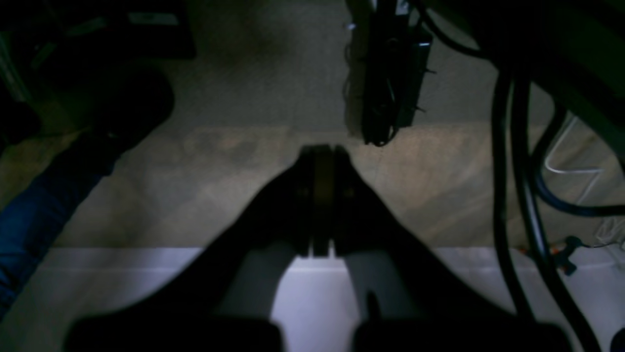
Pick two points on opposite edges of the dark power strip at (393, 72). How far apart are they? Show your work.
Real size ≈ 10.7 cm
Edges: (365, 70), (423, 76)
Apparent size = √((423 − 365)² + (76 − 70)²) = 58 px
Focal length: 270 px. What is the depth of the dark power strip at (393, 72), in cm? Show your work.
Depth = focal length × real size ÷ apparent size = 270 × 10.7 ÷ 58 = 49.8 cm
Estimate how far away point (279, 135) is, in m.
0.65
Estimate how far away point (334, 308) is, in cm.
88.5
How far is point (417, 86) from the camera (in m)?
0.50
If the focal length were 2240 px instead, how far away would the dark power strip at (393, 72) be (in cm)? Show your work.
Depth = focal length × real size ÷ apparent size = 2240 × 10.7 ÷ 58 = 413.2 cm
